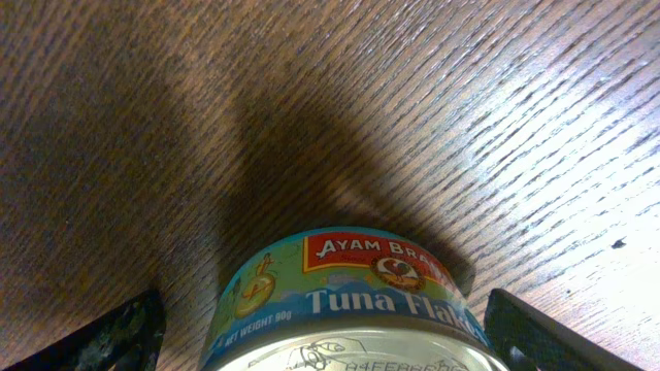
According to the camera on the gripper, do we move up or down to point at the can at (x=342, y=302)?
up

